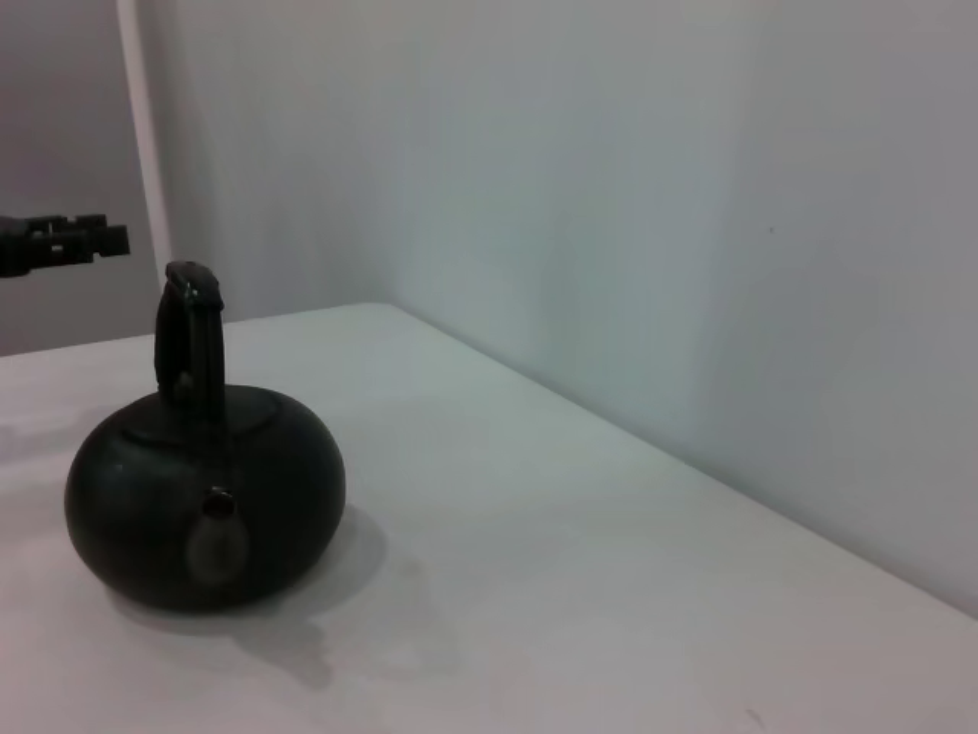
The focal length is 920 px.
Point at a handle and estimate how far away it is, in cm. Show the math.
Pixel: (188, 317)
Endpoints: (189, 262), (189, 409)
Apparent span = 409 - 262 = 147 px
Actual span ≈ 6.7 cm
Distance = focal length · actual span / apparent span = 920 · 6.7 / 147 = 41.9 cm
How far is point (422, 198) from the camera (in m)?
0.782
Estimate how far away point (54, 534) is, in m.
0.505
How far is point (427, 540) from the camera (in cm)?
49.5
